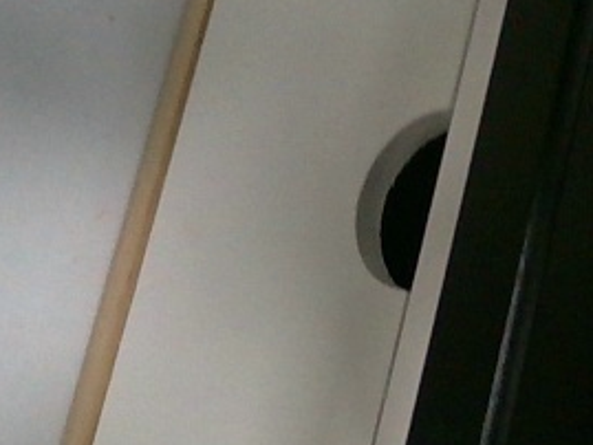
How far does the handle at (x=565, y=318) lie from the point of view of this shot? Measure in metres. 0.123m
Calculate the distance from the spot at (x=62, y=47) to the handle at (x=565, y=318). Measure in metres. 0.182m
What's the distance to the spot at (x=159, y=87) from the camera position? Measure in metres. 0.280m
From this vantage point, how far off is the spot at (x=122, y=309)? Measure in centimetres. 25.4cm
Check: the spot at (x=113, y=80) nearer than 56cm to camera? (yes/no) yes
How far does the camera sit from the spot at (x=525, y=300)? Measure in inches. 4.7in
